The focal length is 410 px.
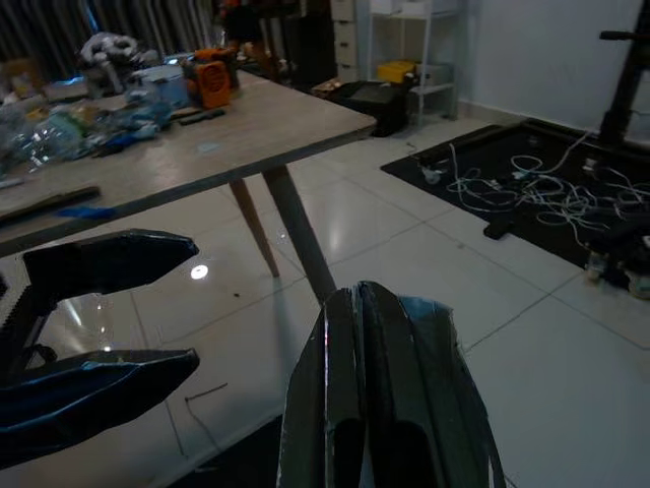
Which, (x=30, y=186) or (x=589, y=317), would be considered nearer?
(x=30, y=186)

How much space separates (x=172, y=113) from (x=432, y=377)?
796mm

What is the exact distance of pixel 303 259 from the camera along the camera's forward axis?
2.488ft

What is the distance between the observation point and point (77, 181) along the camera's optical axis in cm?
58.3

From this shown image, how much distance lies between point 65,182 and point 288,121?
342 mm

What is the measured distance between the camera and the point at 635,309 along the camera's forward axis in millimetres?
1135

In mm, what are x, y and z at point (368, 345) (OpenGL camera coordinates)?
(8, -21, -79)

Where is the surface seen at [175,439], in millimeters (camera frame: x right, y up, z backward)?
(-352, -473, -965)

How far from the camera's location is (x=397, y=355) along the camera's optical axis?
7.5cm

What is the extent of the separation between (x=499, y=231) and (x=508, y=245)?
68mm

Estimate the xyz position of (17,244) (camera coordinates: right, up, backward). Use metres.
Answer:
(-0.351, -0.008, -0.471)

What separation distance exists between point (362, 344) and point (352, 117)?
609 mm

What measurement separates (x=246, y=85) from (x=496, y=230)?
1.007 meters

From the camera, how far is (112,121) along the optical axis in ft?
2.317

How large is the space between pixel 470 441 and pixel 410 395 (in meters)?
0.011

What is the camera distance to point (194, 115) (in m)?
0.764

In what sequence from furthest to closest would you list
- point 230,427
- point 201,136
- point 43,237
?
point 230,427
point 201,136
point 43,237

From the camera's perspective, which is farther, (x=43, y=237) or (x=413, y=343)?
(x=43, y=237)

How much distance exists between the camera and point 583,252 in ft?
4.402

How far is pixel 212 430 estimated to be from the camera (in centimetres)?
97.3

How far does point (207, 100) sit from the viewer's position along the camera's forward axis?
78.6 centimetres

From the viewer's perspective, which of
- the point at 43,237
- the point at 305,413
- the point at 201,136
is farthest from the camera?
the point at 201,136

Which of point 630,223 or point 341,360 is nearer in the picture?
point 341,360
